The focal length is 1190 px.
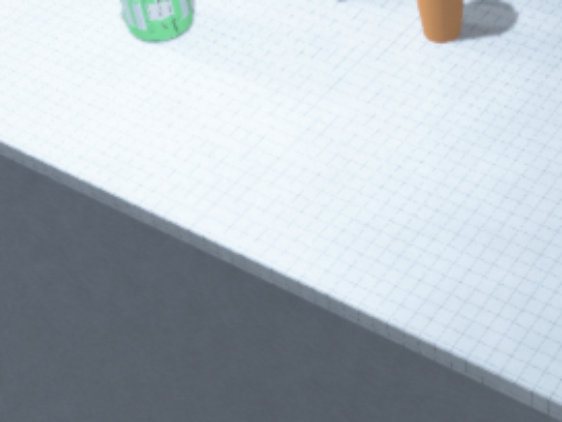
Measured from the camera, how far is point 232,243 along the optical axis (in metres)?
1.319

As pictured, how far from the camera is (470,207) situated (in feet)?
4.272

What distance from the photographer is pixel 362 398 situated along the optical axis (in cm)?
213.7

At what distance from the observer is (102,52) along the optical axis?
1579 mm
